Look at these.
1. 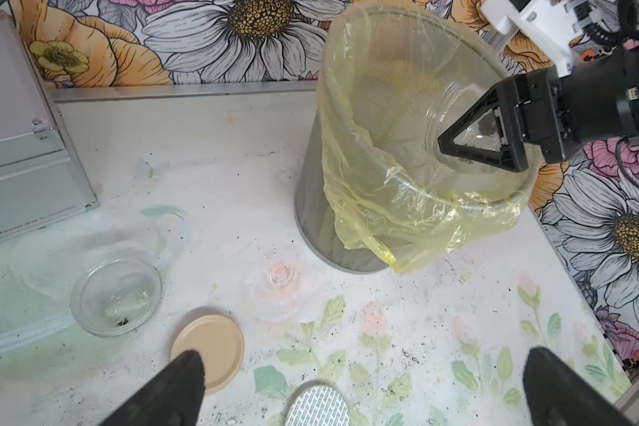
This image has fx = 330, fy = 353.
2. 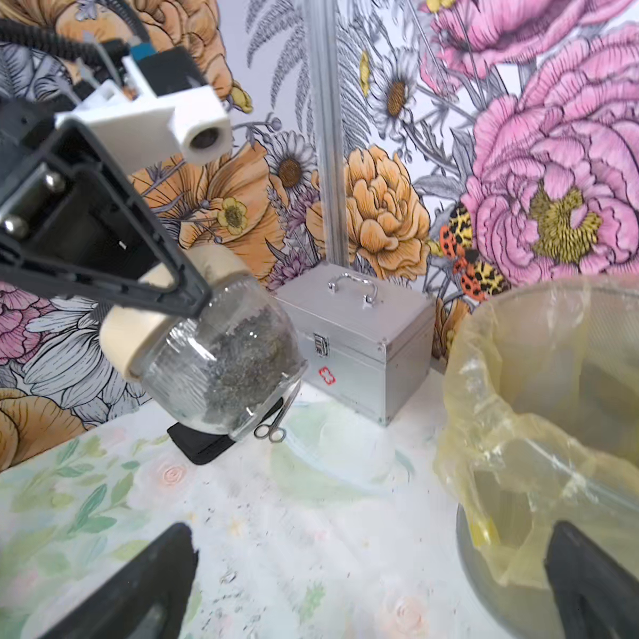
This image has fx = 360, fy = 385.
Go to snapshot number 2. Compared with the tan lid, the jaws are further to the right in the image.
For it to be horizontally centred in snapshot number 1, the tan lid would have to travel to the right.
